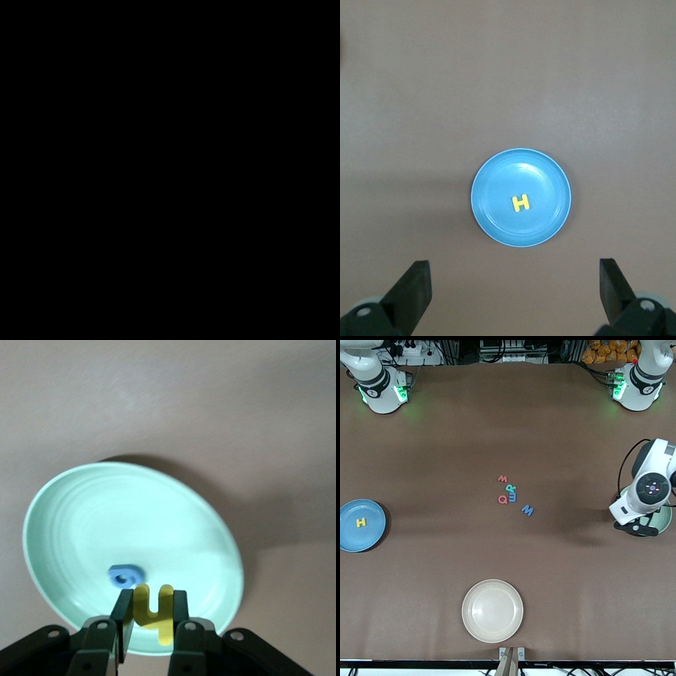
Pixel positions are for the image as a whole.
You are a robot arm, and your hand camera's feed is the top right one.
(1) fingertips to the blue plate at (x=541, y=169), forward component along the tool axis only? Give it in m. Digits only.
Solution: 0.419
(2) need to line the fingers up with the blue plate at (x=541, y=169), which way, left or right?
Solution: right
